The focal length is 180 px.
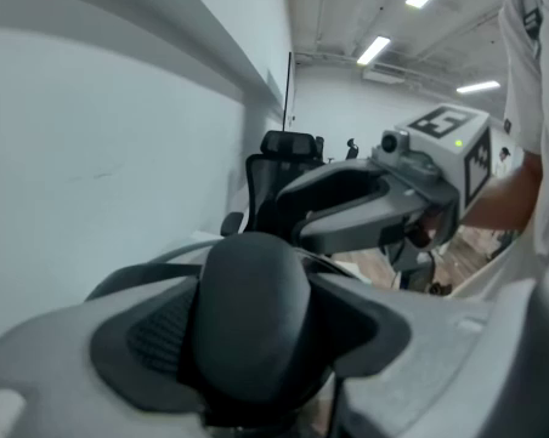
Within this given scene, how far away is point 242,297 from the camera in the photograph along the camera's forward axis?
0.09 meters

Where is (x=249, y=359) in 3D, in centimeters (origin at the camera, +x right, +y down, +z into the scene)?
(-0.9, 6.3, 7.2)

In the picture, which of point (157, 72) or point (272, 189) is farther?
point (272, 189)

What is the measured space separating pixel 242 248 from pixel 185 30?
2.205 ft

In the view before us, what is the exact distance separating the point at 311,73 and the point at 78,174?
4.83 metres

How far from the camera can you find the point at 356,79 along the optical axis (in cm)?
345.2

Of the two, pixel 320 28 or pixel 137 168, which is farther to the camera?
pixel 320 28

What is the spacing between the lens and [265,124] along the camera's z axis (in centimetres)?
183.8

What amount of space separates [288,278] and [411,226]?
9.2 centimetres

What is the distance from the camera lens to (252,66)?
674 mm

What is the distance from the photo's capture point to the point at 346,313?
8.4 centimetres

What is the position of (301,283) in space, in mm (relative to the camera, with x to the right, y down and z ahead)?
(16, 38, 108)

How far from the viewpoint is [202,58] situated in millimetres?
500

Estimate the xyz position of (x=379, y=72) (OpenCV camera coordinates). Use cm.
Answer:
(234.5, -294.7, 291.2)

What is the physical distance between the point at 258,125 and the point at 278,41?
0.78 m

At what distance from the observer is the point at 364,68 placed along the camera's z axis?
3057 mm

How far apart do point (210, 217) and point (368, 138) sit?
14.254 feet

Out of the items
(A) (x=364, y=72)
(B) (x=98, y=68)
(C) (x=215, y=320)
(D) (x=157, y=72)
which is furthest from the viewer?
(A) (x=364, y=72)

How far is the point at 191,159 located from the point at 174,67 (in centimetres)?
33.9

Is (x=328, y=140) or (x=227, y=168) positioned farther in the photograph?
(x=328, y=140)

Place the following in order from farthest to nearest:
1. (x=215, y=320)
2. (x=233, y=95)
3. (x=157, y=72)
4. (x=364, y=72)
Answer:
(x=364, y=72), (x=233, y=95), (x=157, y=72), (x=215, y=320)

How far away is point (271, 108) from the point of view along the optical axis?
6.379 feet

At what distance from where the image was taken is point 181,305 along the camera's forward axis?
0.08m
